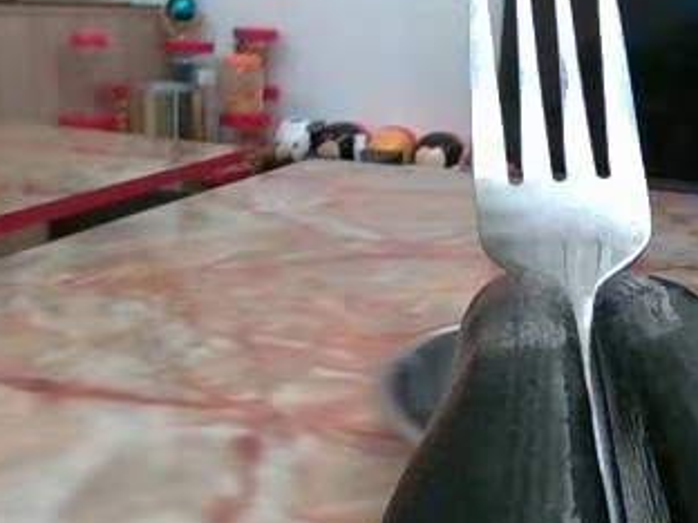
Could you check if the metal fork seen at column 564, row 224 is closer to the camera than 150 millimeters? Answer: Yes.
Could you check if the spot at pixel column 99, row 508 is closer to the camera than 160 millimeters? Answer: No.
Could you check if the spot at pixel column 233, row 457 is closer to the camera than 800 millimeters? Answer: Yes.
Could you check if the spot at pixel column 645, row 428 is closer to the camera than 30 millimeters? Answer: No.
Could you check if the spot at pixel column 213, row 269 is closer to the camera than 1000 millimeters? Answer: Yes.
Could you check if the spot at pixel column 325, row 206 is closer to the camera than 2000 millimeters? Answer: Yes.
